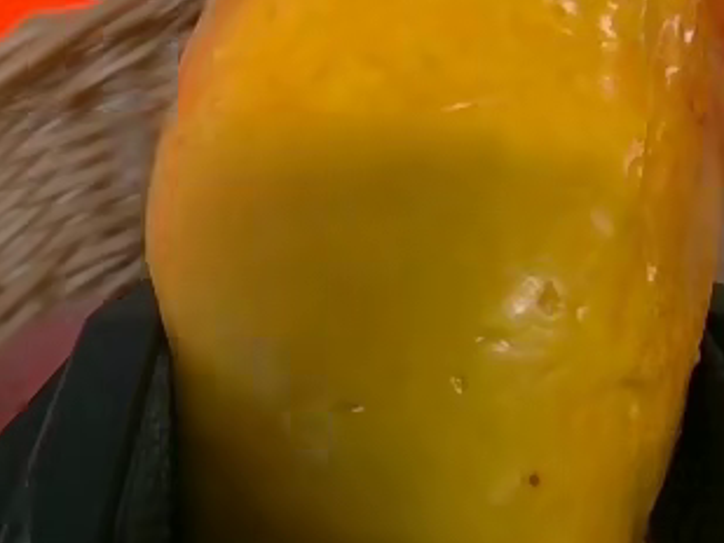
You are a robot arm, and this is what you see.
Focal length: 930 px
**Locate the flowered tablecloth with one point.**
can't see any flowered tablecloth

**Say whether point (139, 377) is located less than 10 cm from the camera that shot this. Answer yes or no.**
yes

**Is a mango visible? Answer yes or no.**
yes

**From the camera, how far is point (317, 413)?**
6.9 cm

